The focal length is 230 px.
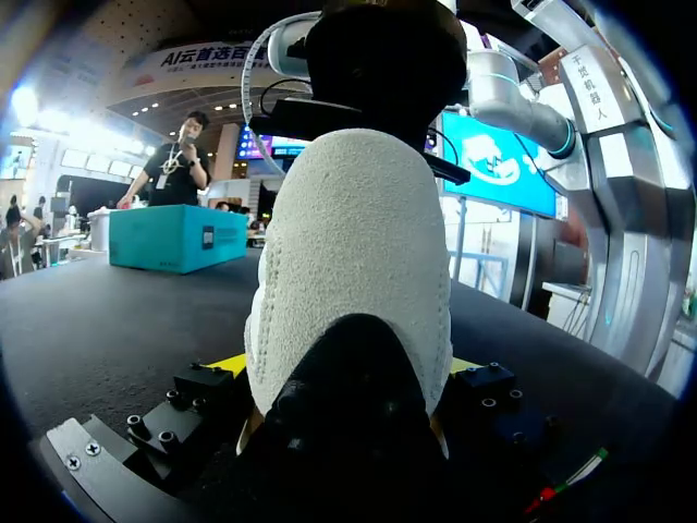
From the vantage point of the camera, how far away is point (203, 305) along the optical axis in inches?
9.78

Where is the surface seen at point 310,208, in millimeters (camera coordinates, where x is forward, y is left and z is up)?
(64, 10, 16)

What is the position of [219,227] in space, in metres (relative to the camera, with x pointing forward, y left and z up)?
(0.524, 0.328, 0.101)

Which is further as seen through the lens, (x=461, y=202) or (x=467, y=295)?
(x=461, y=202)

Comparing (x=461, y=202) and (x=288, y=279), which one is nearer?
(x=288, y=279)

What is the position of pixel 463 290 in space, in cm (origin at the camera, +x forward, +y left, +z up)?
(46.9, -26.1, -5.4)

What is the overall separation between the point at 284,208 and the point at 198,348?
161 mm

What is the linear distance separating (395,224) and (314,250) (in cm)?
2.4

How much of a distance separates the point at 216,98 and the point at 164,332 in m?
7.888

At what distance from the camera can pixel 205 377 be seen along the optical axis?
0.205 ft

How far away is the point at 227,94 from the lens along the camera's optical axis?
4.772m

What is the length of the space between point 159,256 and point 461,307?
58.9 centimetres

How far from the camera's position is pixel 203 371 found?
6.7 cm

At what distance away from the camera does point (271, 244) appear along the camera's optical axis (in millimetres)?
67

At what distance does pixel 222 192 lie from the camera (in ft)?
17.711

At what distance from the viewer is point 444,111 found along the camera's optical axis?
1.302 m

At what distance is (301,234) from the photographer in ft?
0.209

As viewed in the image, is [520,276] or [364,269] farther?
[520,276]

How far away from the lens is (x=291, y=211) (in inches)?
2.58

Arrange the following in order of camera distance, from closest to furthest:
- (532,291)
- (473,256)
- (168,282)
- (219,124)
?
(168,282)
(532,291)
(473,256)
(219,124)

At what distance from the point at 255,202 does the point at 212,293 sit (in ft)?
20.370

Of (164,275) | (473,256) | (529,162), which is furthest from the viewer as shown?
(473,256)

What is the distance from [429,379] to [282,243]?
0.062 meters
